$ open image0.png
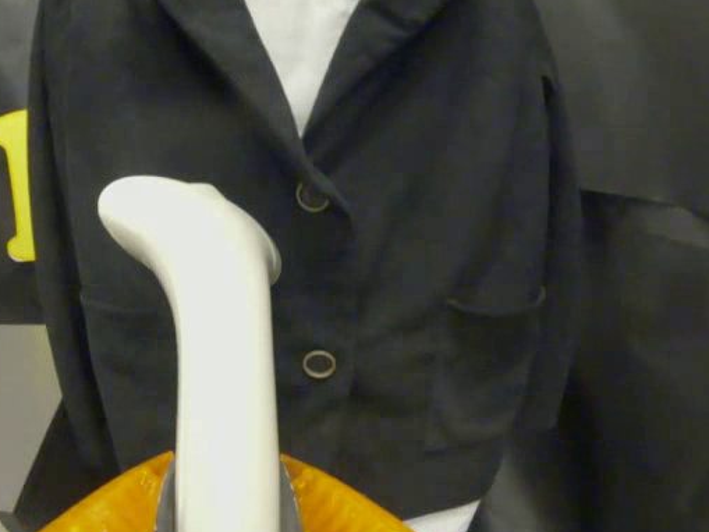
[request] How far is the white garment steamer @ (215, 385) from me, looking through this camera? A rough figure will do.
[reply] Maybe 0.11 m.
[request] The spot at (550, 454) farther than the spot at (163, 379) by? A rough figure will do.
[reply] 0.45 m, approximately.
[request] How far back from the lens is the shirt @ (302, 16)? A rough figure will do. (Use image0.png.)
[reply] That's 0.26 m.
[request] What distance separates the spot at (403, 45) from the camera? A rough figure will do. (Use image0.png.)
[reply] Roughly 0.26 m.
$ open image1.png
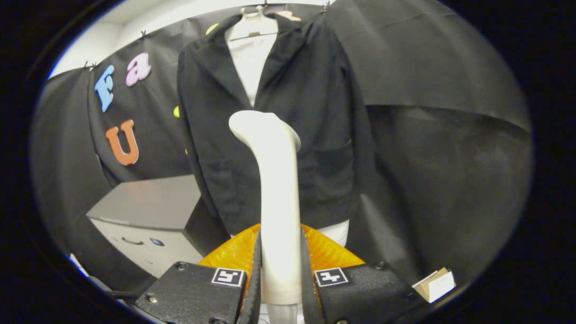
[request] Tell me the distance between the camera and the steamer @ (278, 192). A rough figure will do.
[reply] It's roughly 0.12 m from the lens.
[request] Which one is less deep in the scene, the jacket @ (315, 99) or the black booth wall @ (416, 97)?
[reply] The jacket is nearer.
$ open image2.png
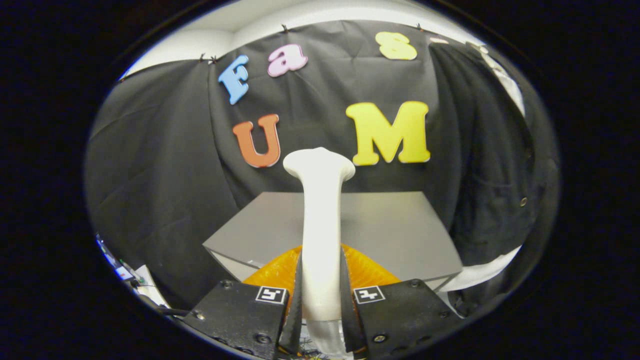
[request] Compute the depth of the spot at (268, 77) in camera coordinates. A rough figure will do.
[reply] I'd say 0.57 m.
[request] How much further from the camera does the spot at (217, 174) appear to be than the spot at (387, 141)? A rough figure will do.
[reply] It's 0.13 m deeper.
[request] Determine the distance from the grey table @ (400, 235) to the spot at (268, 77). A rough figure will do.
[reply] Roughly 0.86 m.
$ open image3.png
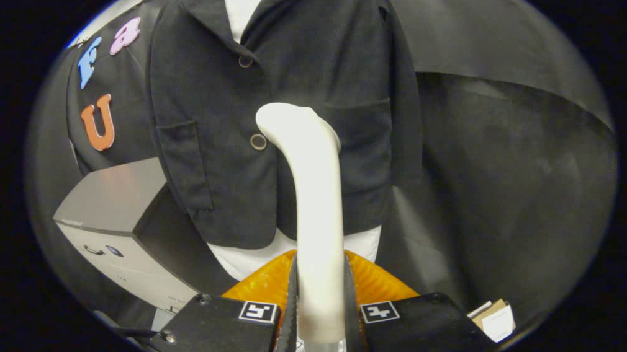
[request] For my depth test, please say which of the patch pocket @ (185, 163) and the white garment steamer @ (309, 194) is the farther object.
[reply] The patch pocket is further.
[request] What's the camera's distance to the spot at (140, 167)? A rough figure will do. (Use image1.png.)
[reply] The depth is 0.74 m.
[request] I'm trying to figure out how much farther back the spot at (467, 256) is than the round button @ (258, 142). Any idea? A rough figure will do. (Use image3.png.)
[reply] Around 0.24 m, I think.
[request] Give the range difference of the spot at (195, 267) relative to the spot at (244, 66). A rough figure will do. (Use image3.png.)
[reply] 0.14 m, approximately.
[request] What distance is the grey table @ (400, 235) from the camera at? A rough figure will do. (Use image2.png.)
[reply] The camera is 0.27 m from the grey table @ (400, 235).
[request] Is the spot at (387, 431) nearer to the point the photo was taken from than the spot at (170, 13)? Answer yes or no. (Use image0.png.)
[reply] No.
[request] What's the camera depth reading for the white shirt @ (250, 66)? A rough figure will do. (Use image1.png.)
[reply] The depth is 0.30 m.
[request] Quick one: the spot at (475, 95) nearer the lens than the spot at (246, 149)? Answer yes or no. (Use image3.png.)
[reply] No.
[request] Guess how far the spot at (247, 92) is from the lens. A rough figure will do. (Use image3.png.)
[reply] Maybe 0.22 m.
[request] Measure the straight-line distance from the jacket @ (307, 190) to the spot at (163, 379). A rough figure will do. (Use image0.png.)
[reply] Approximately 0.17 m.
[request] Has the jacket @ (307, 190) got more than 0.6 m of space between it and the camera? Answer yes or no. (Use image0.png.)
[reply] No.
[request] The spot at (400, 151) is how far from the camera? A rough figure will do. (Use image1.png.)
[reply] It's roughly 0.54 m from the lens.
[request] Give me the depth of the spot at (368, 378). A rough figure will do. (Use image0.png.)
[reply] About 0.31 m from the camera.
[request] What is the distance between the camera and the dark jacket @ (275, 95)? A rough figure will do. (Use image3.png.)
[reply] 0.22 m.
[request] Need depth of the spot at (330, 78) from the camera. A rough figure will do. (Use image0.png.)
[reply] About 0.26 m.
